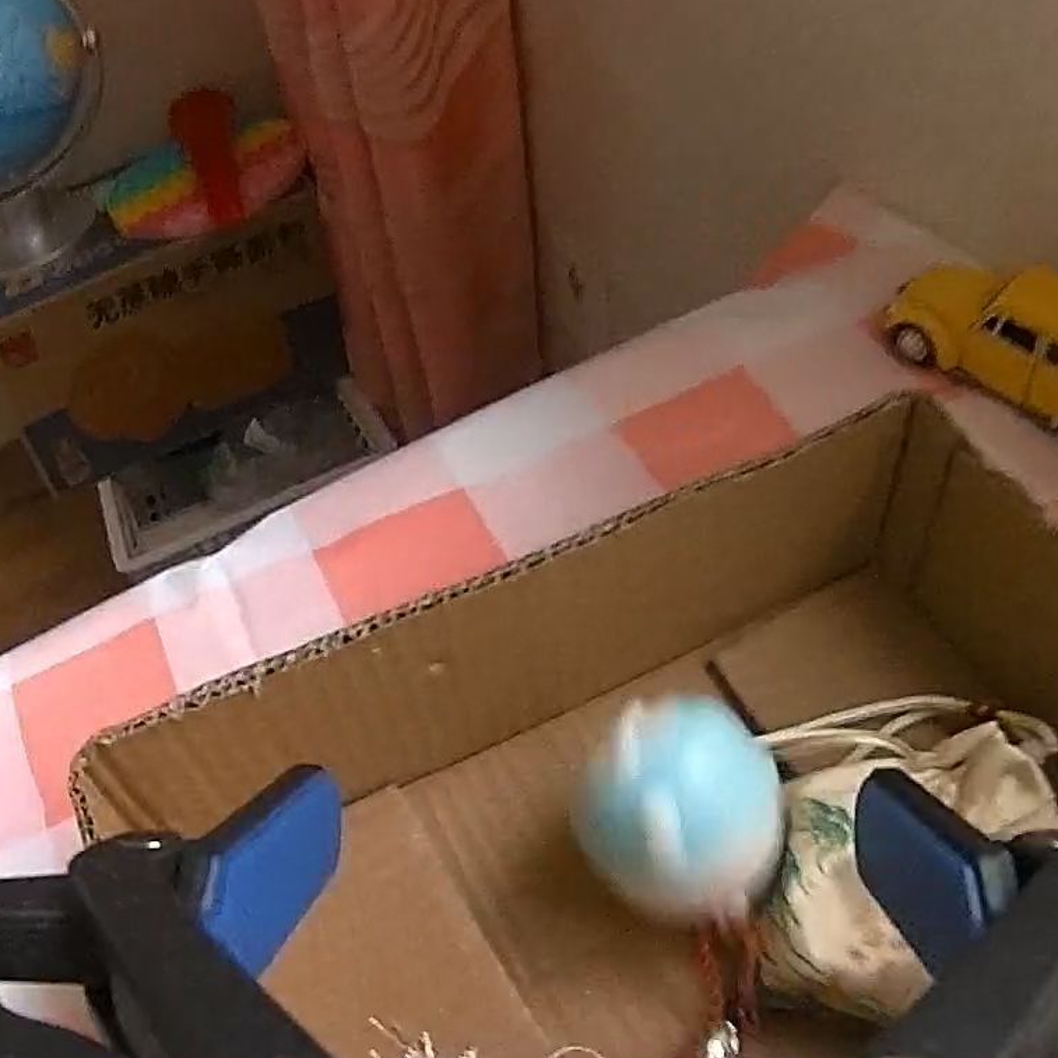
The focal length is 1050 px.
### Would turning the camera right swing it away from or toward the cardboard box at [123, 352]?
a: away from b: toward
a: away from

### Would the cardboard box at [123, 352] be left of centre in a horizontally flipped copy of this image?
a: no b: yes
a: no

